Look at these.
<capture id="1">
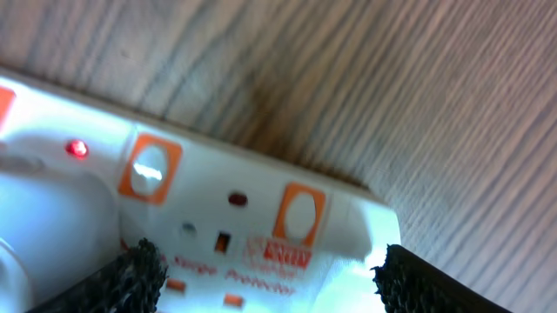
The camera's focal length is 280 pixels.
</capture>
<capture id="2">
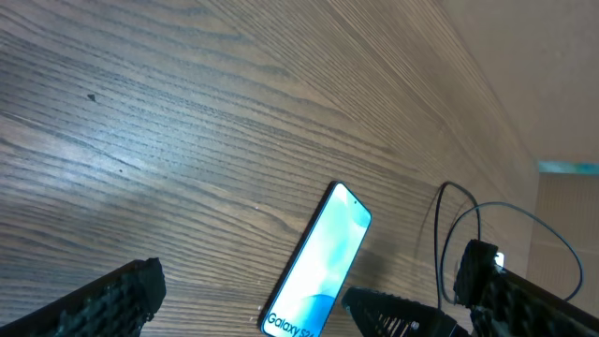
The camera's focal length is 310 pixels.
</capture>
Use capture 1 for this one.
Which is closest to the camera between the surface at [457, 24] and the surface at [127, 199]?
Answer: The surface at [127, 199].
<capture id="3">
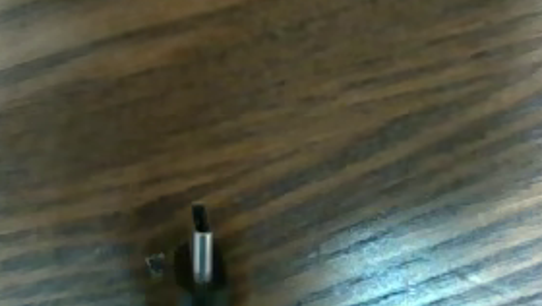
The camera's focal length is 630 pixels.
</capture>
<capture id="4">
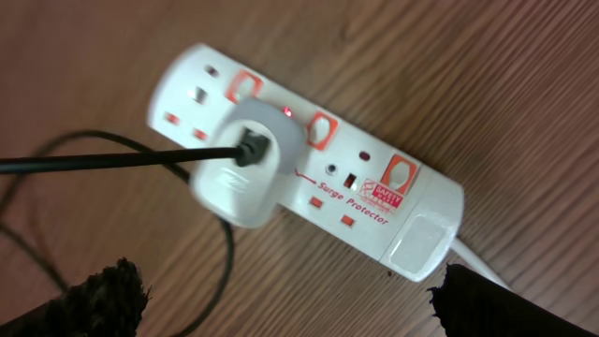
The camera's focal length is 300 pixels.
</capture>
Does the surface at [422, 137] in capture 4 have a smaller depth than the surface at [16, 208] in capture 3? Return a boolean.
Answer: False
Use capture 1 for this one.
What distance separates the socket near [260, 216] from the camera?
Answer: About 4.0 inches.
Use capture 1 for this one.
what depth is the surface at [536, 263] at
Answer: About 5.7 inches.
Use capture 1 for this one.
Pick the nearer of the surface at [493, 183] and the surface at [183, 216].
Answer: The surface at [183, 216].
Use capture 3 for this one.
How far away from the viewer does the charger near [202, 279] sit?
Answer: About 3.5 inches.
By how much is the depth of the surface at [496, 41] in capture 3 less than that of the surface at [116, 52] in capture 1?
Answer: 1.2 inches.
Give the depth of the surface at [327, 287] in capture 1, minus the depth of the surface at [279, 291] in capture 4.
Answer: -4.9 inches.
